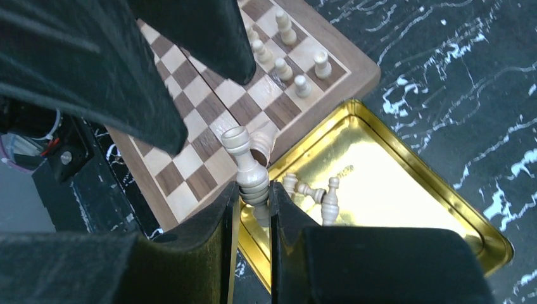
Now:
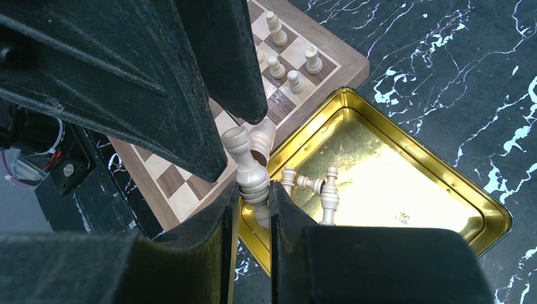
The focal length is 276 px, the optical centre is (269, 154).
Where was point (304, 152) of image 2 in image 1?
[307, 158]
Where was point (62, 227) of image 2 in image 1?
[60, 216]
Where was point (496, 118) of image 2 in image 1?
[506, 138]
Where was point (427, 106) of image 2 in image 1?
[436, 120]
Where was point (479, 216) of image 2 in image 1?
[479, 239]
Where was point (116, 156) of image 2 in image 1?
[114, 147]
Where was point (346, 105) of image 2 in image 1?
[353, 113]
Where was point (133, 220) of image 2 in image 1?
[131, 213]
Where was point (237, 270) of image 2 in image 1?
[235, 271]
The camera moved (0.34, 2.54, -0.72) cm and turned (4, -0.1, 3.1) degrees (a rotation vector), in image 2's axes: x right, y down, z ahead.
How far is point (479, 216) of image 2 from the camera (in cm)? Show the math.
Same point in image 1: (479, 239)
Lens distortion: small
Corrected for the turn = (479, 239) rotated by (-4, 0.1, -3.1) degrees = (490, 249)
Disparity in y = 249 − 216 = 33 px
Pixels from centre = 249 − 154 = 95 px
Depth = (focal length × move down − pixels from centre × move ahead) ÷ disparity = (276 × 2.54 − 95 × (-0.72)) ÷ 33 = (701.04 − (-68.4)) ÷ 33 = 769.44 ÷ 33 = 23.3 cm
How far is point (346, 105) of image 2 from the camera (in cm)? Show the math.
Same point in image 1: (353, 113)
Lens distortion: small
Corrected for the turn = (353, 113) rotated by (-4, 0.1, -3.1) degrees = (351, 128)
Disparity in y = 128 − 105 = 23 px
Pixels from centre = 128 − 154 = -26 px
Depth = (focal length × move down − pixels from centre × move ahead) ÷ disparity = (276 × 2.54 − (-26) × (-0.72)) ÷ 23 = (701.04 − 18.72) ÷ 23 = 682.32 ÷ 23 = 29.7 cm
